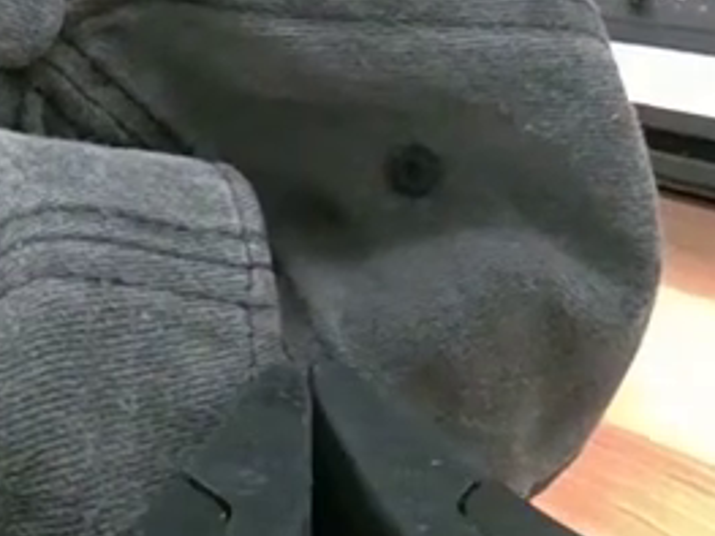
Question: which one is more distant the surface at (490, 36) or the surface at (555, 510)
Answer in a sentence.
Answer: That's the surface at (555, 510).

Question: depth check: the surface at (634, 295) beyond the surface at (618, 409)?
Answer: No.

Question: Measure the straight-line distance from the surface at (555, 510) to the surface at (384, 93). Tell me briefly.
Answer: Straight line: 167 millimeters.

